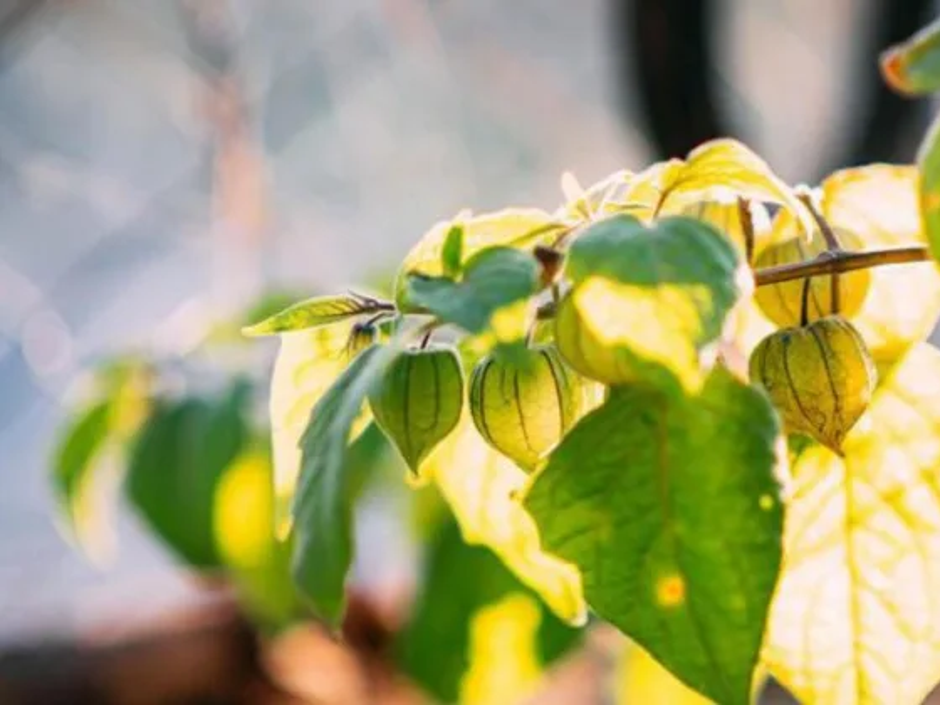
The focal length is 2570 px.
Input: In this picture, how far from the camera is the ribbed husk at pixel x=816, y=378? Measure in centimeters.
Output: 62.8 centimeters.
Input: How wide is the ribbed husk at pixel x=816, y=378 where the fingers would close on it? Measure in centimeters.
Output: 3.0 centimeters.
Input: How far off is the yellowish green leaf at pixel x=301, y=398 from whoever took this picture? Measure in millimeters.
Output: 685 millimeters.
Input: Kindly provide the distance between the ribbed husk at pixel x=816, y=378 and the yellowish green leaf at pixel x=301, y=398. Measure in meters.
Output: 0.145 meters.
